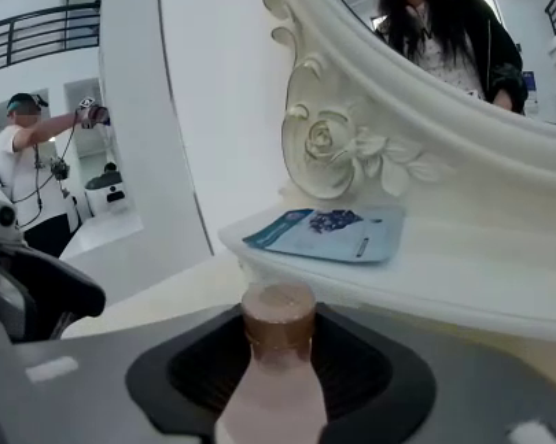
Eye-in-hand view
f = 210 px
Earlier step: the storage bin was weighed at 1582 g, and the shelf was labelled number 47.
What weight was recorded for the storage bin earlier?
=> 1582 g
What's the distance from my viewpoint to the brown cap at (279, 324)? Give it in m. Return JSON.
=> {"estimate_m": 0.081}
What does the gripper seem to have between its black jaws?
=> A pinkish bottle-like object
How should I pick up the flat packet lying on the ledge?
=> Grip it gently by one edge so it doesn't crease or slide off the ledge.
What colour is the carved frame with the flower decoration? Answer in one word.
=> White
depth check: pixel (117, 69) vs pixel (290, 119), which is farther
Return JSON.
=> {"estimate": "pixel (117, 69)"}
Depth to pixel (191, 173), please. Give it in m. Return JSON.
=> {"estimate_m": 0.812}
